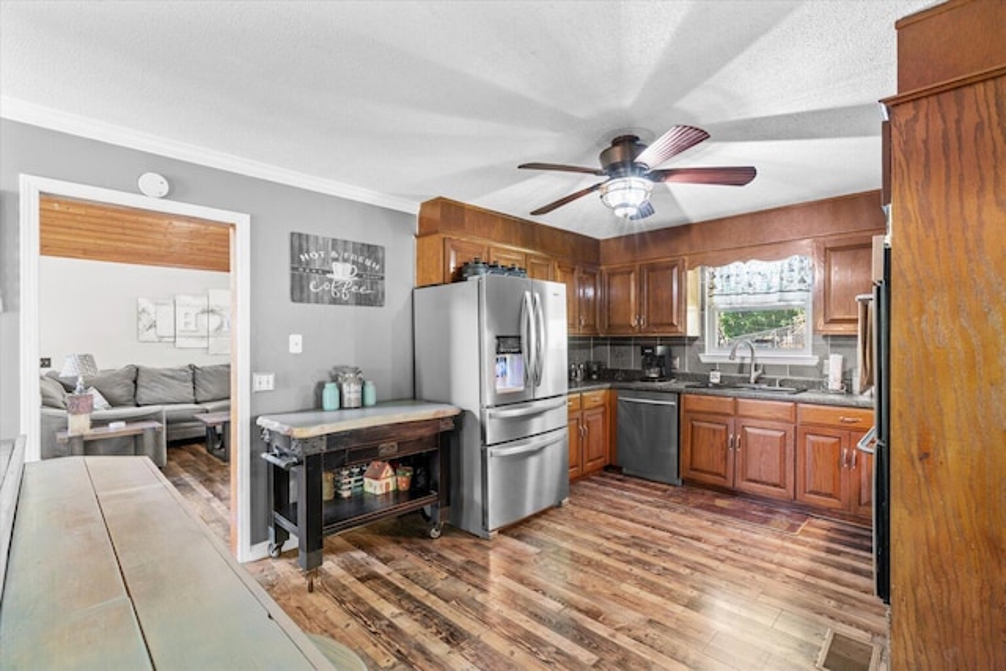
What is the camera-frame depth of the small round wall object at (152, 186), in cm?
248.8
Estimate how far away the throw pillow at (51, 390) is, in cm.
460.5
